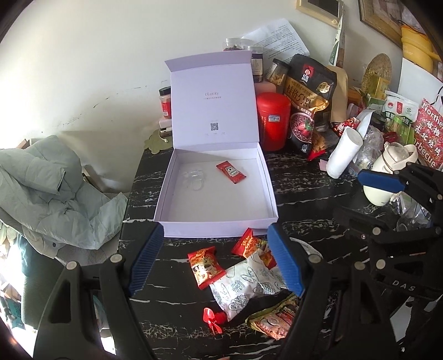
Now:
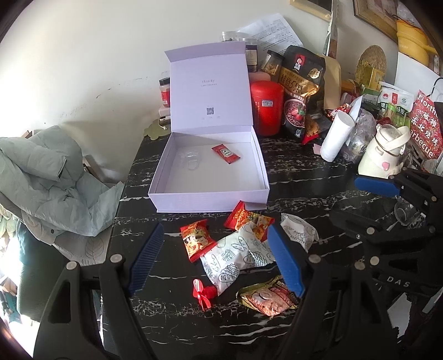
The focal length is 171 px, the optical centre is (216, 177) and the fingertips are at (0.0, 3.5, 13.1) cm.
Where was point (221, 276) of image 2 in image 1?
[231, 305]
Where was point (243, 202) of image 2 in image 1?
[251, 228]
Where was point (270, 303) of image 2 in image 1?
[277, 328]
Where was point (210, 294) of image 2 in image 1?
[220, 319]
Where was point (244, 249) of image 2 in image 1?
[253, 281]
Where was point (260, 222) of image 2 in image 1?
[268, 249]
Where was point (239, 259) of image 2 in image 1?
[248, 290]
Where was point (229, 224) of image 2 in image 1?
[237, 251]
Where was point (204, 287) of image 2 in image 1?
[214, 314]
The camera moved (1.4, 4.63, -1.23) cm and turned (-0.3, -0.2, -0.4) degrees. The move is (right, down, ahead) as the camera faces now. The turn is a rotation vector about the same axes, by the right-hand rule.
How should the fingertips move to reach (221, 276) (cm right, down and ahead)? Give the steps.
Same point in image 1: (231, 305)
Lens distortion: too large to triangulate
Depth ≈ 20.7 cm
Right of the camera ≈ 0.6 cm
Down from the camera ≈ 13.7 cm
From the fingertips = (right, down, depth) - fingertips = (0.6, 13.7, 20.7) - (0.0, 3.5, 13.1) = (0.6, 10.2, 7.6) cm
Would closing now pinch that exact spot? no
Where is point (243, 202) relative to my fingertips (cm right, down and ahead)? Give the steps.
Same point in image 1: (251, 228)
Lens distortion: too large to triangulate
Depth ≈ 30.1 cm
Right of the camera = (x - centre x) × depth / focal length = (243 - 216) × 30.1 / 171 = 4.8 cm
Down from the camera = (y - centre y) × depth / focal length = (202 - 177) × 30.1 / 171 = 4.4 cm
From the fingertips = (right, down, depth) - fingertips = (4.8, 4.4, 30.1) - (0.0, 3.5, 13.1) = (4.8, 0.9, 17.0) cm
Would closing now pinch that exact spot? no
